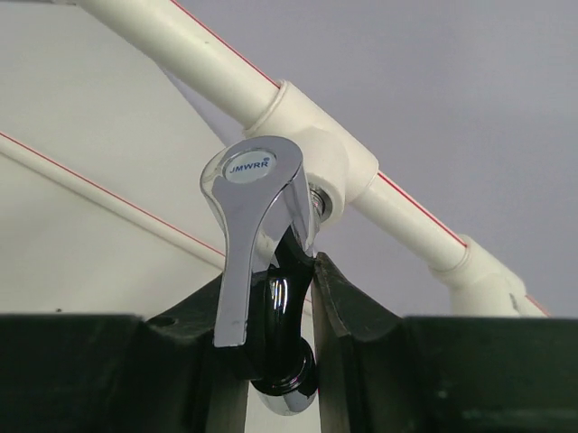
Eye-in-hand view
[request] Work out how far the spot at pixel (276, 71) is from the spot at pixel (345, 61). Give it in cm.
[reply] 12.7 cm
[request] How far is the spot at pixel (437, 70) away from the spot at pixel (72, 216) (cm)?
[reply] 55.2 cm
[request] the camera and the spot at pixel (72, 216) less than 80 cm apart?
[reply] Yes
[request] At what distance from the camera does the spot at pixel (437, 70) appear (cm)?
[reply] 51.8 cm
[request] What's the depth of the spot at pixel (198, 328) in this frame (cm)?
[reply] 6.8 cm
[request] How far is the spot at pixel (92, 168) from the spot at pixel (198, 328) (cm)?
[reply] 53.3 cm
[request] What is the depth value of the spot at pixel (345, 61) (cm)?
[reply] 56.9 cm
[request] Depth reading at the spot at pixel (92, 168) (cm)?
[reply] 51.6 cm
